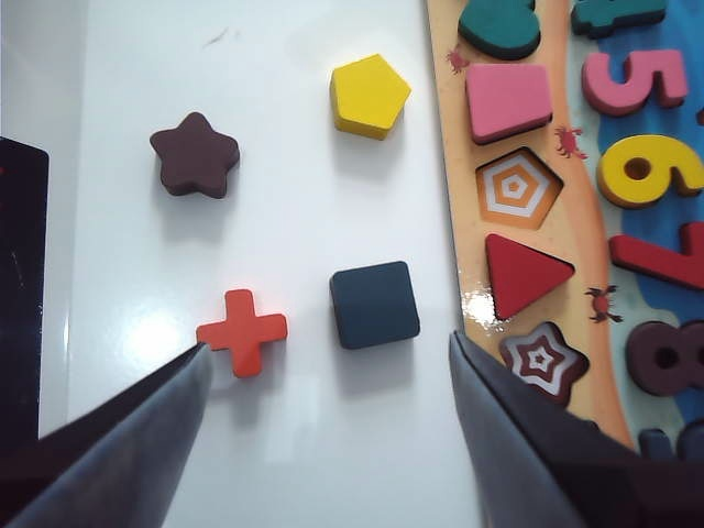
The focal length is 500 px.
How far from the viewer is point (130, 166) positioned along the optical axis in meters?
0.22

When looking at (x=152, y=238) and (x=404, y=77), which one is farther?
(x=404, y=77)

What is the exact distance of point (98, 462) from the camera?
0.07 meters

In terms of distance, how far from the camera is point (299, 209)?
0.23 m

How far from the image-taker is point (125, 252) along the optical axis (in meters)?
0.22

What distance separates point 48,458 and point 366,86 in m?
0.20

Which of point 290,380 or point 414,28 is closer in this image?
point 290,380

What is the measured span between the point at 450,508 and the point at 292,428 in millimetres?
76

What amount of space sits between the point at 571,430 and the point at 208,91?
212 millimetres

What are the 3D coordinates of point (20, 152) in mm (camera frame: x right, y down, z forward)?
(-141, -46, 210)

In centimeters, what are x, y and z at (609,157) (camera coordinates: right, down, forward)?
(10.7, -4.5, 21.4)

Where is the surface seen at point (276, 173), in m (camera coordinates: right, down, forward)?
(-0.037, -0.040, 0.227)

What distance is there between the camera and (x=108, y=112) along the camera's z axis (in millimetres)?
222

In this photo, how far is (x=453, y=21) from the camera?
0.24 meters

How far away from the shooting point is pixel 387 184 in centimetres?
23.4

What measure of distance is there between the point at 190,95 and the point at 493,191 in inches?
5.68

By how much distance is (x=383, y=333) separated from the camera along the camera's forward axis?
210 millimetres

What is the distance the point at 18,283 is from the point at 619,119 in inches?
10.36

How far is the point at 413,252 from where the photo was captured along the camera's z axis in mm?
230

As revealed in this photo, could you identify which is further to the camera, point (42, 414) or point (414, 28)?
point (414, 28)

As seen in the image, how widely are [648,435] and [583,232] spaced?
86 millimetres
